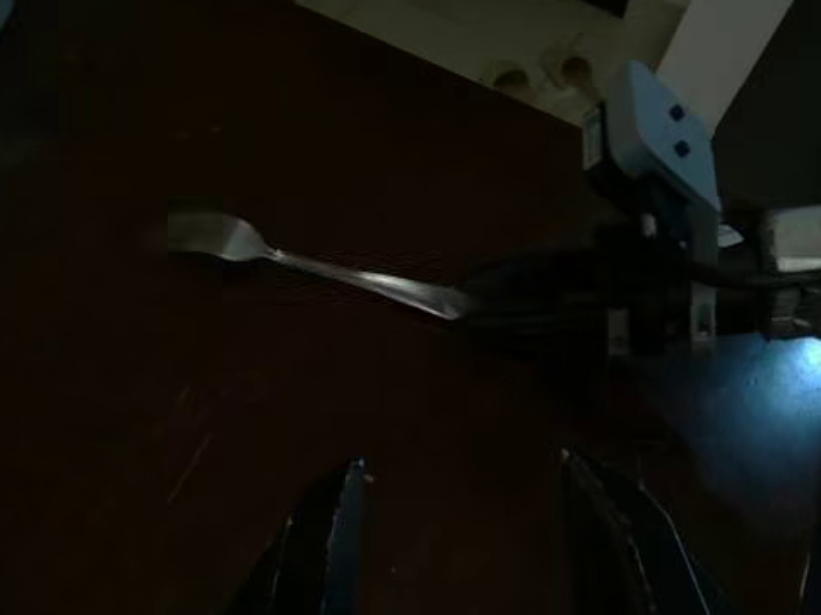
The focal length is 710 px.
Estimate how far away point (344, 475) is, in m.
0.109
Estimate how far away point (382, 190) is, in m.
0.385
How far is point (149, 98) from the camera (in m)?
0.408
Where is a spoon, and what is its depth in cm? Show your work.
Pixel: (228, 238)
Edges: (167, 225), (471, 300)
Span in the image = √((471 - 167)² + (300 - 225)²) = 313 px
True span ≈ 15.3 cm
Distance from the camera = focal length × true span / span in the image = 710 × 15.3 / 313 = 34.7 cm
